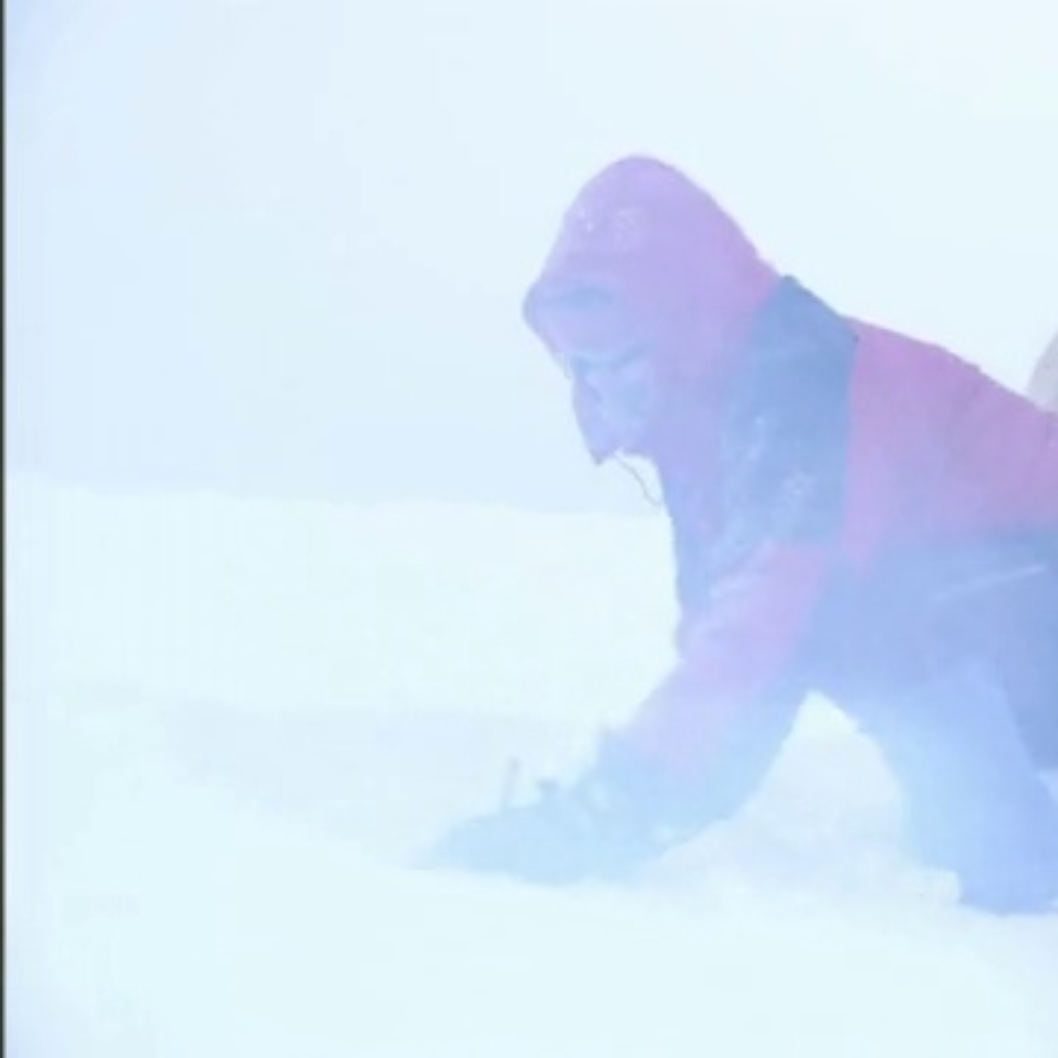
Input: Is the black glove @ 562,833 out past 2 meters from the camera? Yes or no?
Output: yes
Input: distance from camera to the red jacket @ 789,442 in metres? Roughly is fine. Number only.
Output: 4.1
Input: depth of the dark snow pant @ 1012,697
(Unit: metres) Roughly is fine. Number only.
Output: 4.2
